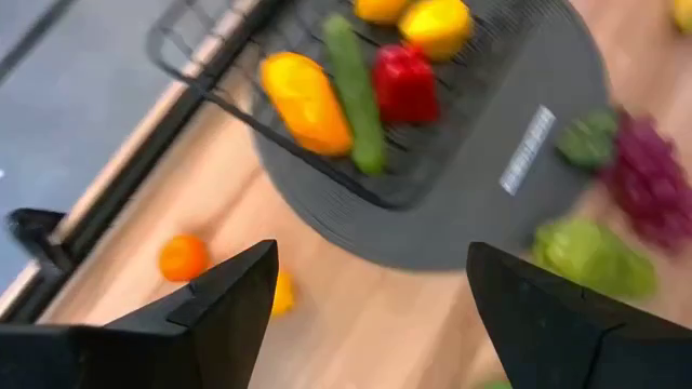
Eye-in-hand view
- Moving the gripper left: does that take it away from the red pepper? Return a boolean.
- True
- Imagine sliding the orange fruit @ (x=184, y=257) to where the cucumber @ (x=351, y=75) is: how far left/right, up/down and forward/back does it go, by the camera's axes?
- 15.0 centimeters right / 16.9 centimeters up / 1.6 centimeters forward
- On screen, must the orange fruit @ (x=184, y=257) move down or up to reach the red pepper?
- Up
